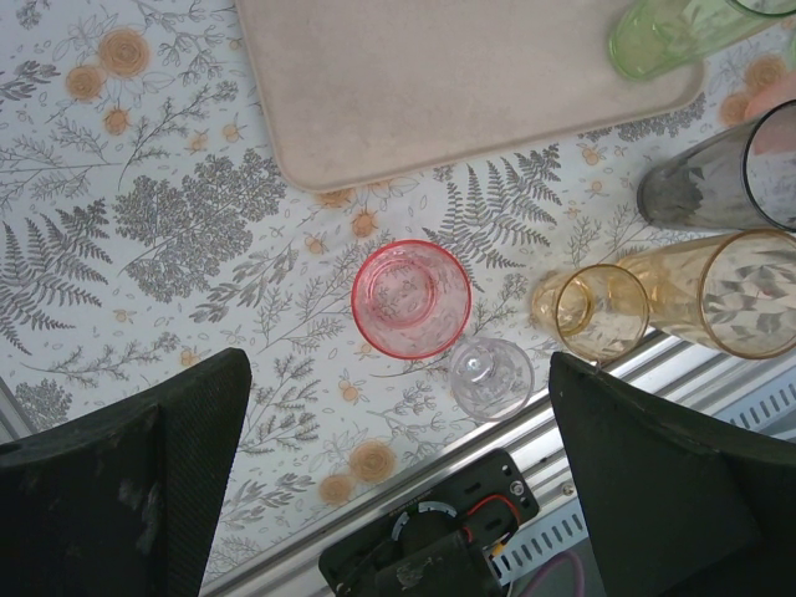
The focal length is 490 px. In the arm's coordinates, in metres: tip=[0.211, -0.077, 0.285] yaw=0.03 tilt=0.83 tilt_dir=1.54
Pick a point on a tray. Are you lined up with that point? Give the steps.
Tray: at (379, 90)
Going straight down, the gripper lands at: (379, 307)
Error right in the image ≈ 0.000 m
Error up in the image ≈ 0.185 m
Image right, in the arm's axes = (cos(yaw), sin(yaw)) = (cos(0.03), sin(0.03)) = (1.000, 0.030)
Image up, in the arm's axes = (-sin(yaw), cos(yaw)) = (-0.030, 1.000)
Move = error right * image right + error up * image up = 0.000 * (1.000, 0.030) + 0.185 * (-0.030, 1.000) = (-0.006, 0.185) m
Goal = tip + move = (0.211, -0.077) + (-0.006, 0.185) = (0.205, 0.108) m
Distance to move = sqrt((-0.006)^2 + 0.185^2) = 0.185 m
Lined up (within 0.02 m)? 0.185 >= 0.02, so no
